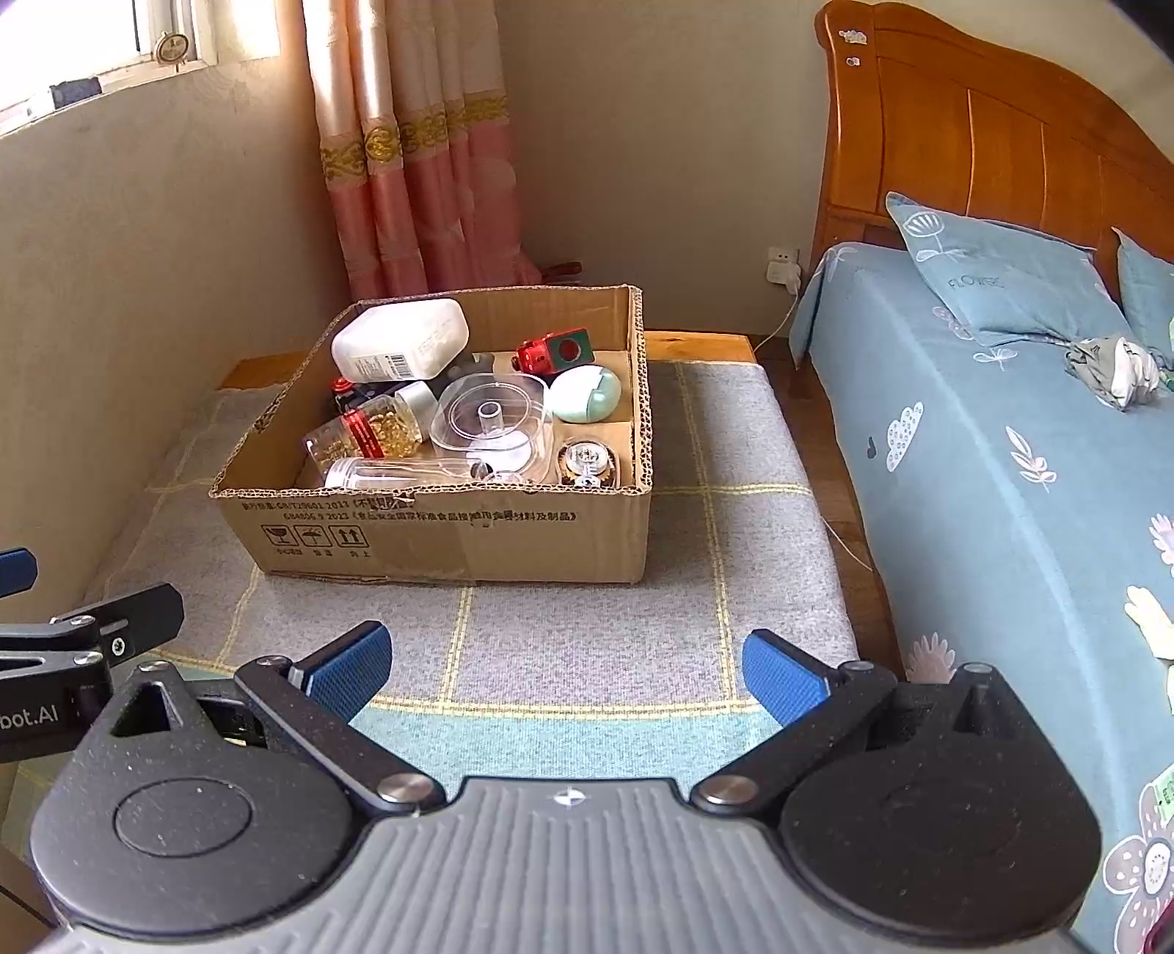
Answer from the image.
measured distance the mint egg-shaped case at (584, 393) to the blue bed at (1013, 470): 56.7 cm
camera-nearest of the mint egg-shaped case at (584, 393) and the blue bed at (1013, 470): the mint egg-shaped case
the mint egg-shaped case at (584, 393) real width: 5.3 cm
